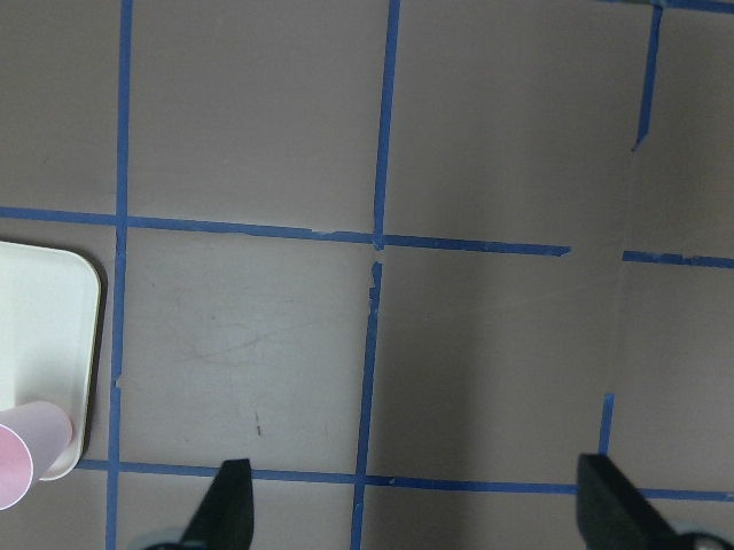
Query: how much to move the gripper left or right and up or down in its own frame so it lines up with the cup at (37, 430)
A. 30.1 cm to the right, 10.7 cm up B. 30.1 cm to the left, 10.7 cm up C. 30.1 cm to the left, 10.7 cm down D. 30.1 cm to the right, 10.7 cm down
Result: C
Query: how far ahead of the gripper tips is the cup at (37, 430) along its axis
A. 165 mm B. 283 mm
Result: B
